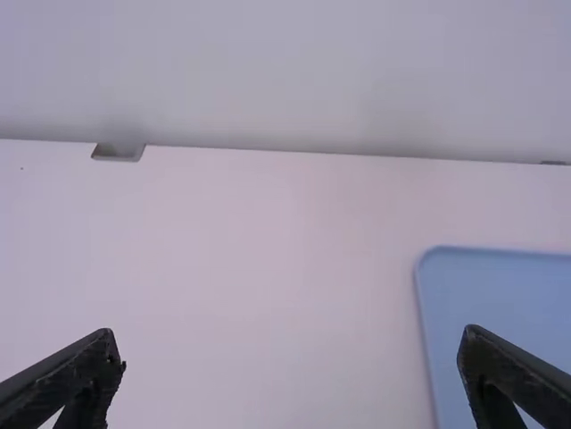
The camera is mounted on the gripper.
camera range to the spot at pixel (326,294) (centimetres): 33.9
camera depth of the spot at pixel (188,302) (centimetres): 33.3
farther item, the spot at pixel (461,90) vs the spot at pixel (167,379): spot at pixel (461,90)
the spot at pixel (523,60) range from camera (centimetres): 36.2
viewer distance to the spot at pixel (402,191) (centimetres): 41.9
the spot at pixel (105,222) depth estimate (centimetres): 38.6
